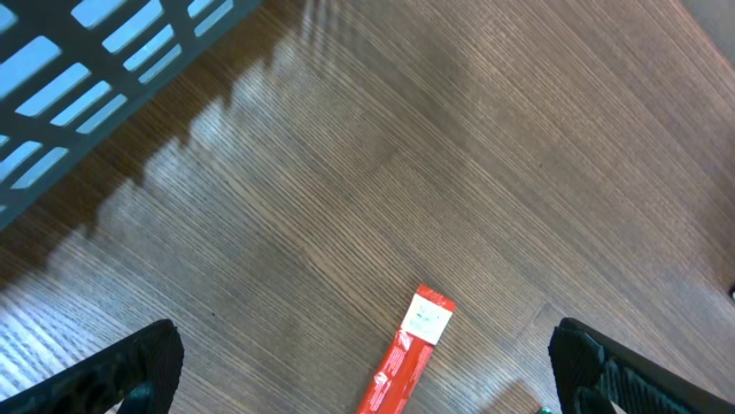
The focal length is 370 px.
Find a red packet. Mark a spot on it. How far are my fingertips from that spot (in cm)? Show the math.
Where the fingertips would meet: at (364, 340), depth ≈ 9.5 cm
Red packet: at (430, 312), depth ≈ 25.5 cm
Forward = object depth - fingertip depth = 25.5 - 9.5 = 16.0 cm
Right of the fingertips ≈ 4.3 cm
Down from the fingertips ≈ 3.7 cm
Distance = √(forward² + right² + down²) = √(16.0² + 4.3² + 3.7²) = 17.0 cm
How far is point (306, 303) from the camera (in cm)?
24.5
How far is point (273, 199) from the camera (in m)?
0.24
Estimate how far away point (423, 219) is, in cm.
26.4
